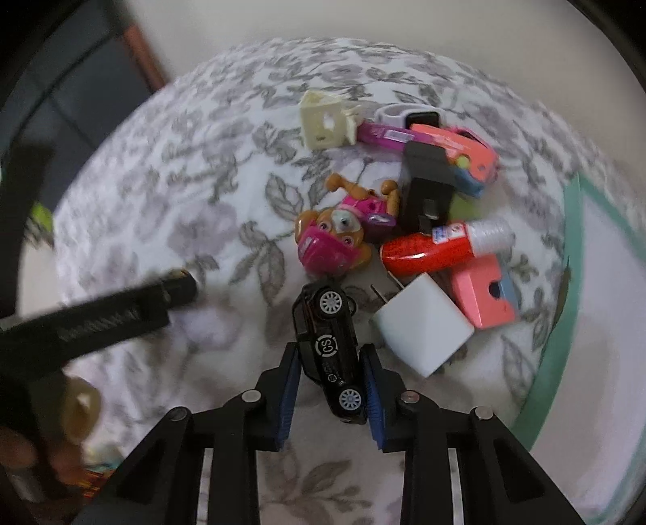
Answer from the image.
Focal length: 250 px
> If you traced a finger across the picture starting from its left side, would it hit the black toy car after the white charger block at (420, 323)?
No
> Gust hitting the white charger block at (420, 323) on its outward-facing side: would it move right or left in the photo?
Left
